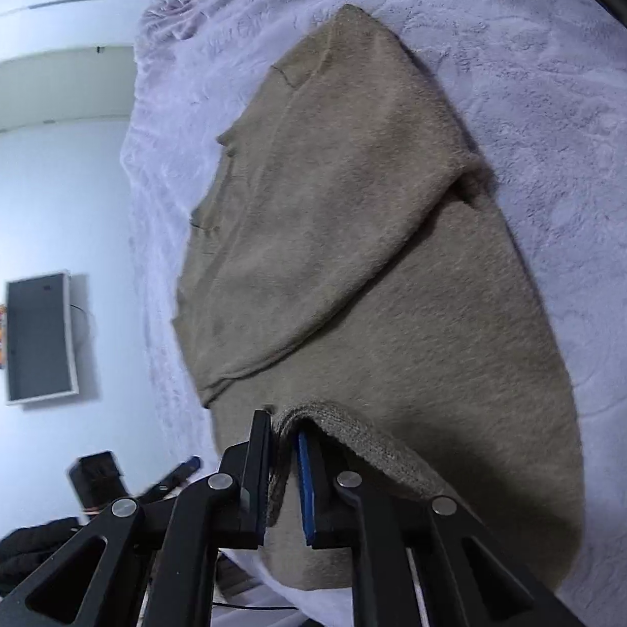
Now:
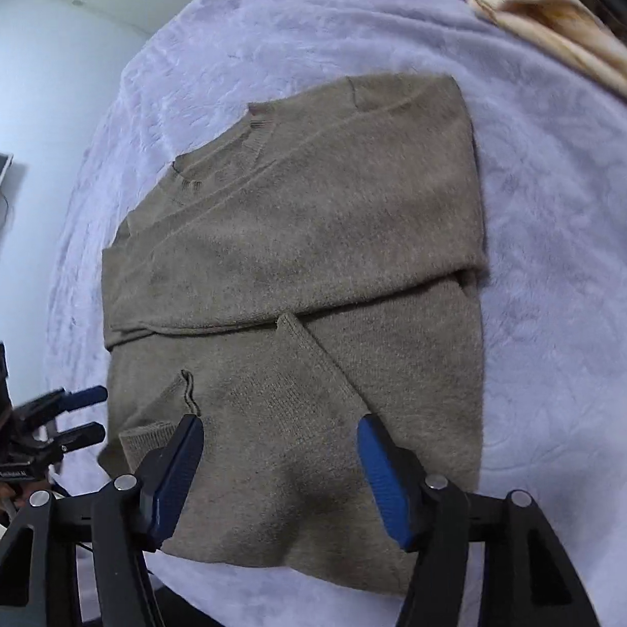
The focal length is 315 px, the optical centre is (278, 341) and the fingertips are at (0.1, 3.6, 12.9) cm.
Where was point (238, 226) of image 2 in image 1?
[258, 251]
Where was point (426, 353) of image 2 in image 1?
[464, 298]
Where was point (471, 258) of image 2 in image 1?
[456, 164]
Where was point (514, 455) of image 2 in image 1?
[612, 386]
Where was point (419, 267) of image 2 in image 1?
[410, 206]
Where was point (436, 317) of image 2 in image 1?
[455, 251]
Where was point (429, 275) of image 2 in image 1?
[424, 208]
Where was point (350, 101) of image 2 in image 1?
[285, 85]
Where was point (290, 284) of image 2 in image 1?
[313, 285]
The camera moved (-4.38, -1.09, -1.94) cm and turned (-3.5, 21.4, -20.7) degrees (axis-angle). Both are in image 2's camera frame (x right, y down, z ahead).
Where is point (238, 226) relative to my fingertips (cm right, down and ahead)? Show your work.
Same point in image 1: (258, 251)
Lens distortion: small
Corrected for the turn = (258, 251) rotated by (3.5, -21.4, 20.7) degrees = (174, 198)
Parallax in x = 174 - 238 = -64 px
Pixels from centre = 174 - 278 = -104 px
Depth = (focal length × move right - pixels from centre × move ahead) / parallax = (315 × (-4.38) - (-104) × (-1.94)) / (-64) = (-1379.7 - 201.76) / (-64) = -1581.46 / (-64) = 24.7 cm
Right of the camera ≈ -3.3 cm
Down from the camera ≈ -9.5 cm
From the fingertips = (right, down, depth) - fingertips = (-3.3, -9.5, 24.7) - (0.1, 3.6, 12.9) = (-3.4, -13.1, 11.8) cm
Between the fingers? no
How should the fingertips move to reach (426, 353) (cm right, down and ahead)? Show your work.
Same point in image 1: (464, 298)
Lens distortion: significant, but it mostly cancels in the depth
Corrected for the turn = (464, 298) rotated by (3.5, -21.4, 20.7) degrees = (337, 326)
Parallax in x = 337 - 426 = -89 px
Pixels from centre = 337 - 278 = 59 px
Depth = (focal length × move right - pixels from centre × move ahead) / parallax = (315 × (-4.38) - 59 × (-1.94)) / (-89) = (-1379.7 - (-114.46)) / (-89) = -1265.24 / (-89) = 14.2 cm
Right of the camera ≈ 7.2 cm
Down from the camera ≈ 0.6 cm
From the fingertips = (right, down, depth) - fingertips = (7.2, 0.6, 14.2) - (0.1, 3.6, 12.9) = (7.1, -3.0, 1.3) cm
Between the fingers? no
